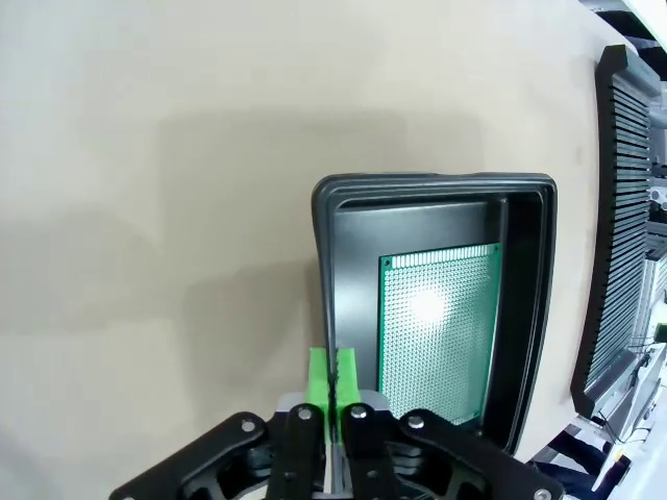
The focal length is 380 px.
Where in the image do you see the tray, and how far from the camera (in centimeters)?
(438, 184), 13.9 centimeters

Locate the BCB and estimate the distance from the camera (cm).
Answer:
(438, 323), 18.9 cm

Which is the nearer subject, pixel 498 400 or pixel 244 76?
pixel 244 76

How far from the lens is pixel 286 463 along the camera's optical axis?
8.5cm

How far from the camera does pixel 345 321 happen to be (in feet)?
0.559

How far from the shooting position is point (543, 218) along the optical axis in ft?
0.568

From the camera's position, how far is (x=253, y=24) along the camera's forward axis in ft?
0.528

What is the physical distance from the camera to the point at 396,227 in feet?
0.550

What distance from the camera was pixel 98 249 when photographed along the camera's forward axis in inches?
5.70

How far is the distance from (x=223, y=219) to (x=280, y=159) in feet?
0.136

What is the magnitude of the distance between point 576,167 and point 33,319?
494mm

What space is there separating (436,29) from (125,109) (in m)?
0.205

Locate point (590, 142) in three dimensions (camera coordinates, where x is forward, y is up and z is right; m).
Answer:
(0.376, 0.145, 0.330)

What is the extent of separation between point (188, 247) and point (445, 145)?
17.8 centimetres

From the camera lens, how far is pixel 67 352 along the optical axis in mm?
142

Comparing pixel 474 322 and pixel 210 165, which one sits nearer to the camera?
pixel 210 165

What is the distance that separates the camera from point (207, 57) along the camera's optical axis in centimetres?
15.4

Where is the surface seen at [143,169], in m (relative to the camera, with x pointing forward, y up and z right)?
(0.150, 0.039, -0.081)
